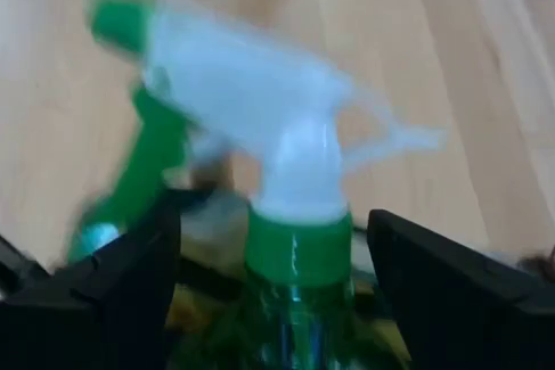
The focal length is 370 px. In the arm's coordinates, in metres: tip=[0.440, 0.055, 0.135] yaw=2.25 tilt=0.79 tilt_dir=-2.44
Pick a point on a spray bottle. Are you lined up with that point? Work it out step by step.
Spray bottle: at (298, 301)
Going straight down, the gripper lands at: (280, 225)
Offset right in the image ≈ 0.004 m
Offset up in the image ≈ -0.022 m
Image right, in the arm's axes = (cos(yaw), sin(yaw)) = (cos(2.25), sin(2.25)) = (-0.628, 0.778)
Image up, in the arm's axes = (-sin(yaw), cos(yaw)) = (-0.778, -0.628)
Move = offset right × image right + offset up × image up = 0.004 × (-0.628, 0.778) + (-0.022) × (-0.778, -0.628) = (0.015, 0.017) m
Goal = tip + move = (0.440, 0.055) + (0.015, 0.017) = (0.455, 0.072) m
Length of the move = √(0.015² + 0.017²) = 0.023 m
Lined up (within 0.02 m)? 0.023 ≥ 0.02, so no
